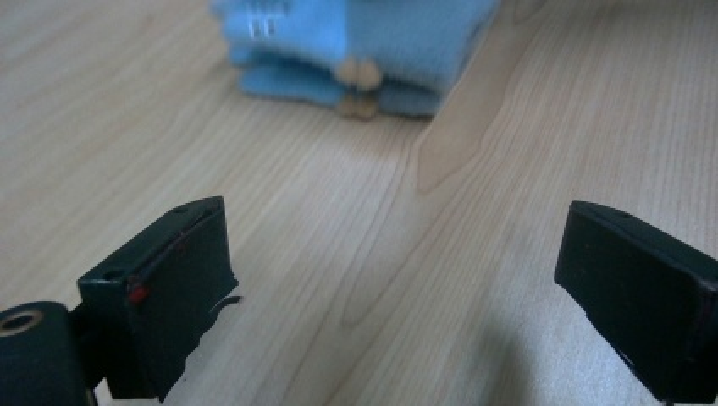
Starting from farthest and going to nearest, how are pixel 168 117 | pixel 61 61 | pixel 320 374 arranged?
1. pixel 61 61
2. pixel 168 117
3. pixel 320 374

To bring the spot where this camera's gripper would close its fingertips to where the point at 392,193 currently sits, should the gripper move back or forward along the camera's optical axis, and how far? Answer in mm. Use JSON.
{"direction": "forward", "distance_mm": 33}

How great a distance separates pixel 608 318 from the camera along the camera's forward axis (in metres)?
0.077

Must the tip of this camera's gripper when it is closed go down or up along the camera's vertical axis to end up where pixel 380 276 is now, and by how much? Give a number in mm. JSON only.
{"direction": "down", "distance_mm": 18}

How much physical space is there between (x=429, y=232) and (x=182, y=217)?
0.279 feet

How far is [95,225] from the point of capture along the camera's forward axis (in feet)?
0.495

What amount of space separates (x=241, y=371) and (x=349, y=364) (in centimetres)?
3.4

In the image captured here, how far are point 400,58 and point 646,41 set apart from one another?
0.137 m

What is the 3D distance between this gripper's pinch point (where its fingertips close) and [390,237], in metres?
0.023

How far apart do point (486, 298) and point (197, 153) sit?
0.138 meters

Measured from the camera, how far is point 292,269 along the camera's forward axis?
0.132 meters

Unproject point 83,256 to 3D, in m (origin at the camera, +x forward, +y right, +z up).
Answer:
(0.143, -0.108, -0.021)

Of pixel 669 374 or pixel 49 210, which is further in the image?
pixel 49 210

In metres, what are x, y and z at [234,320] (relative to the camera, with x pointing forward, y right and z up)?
(0.123, -0.042, -0.039)

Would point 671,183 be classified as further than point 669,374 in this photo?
Yes

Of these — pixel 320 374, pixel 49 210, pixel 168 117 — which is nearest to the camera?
pixel 320 374

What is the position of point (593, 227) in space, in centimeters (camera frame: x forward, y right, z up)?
(8.0, 5.1, -0.5)

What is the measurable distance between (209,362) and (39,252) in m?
0.091

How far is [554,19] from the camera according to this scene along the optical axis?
7.99 inches

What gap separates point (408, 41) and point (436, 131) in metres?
0.040

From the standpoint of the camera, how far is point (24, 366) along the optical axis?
0.050 metres

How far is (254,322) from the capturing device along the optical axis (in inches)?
4.81

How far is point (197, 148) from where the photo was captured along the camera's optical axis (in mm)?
171

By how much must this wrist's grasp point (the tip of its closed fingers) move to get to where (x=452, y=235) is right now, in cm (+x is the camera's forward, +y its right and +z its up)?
(2.0, 2.5, -0.4)

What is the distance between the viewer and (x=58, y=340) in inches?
2.14

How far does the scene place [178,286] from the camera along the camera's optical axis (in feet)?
0.236

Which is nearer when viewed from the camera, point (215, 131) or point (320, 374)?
point (320, 374)
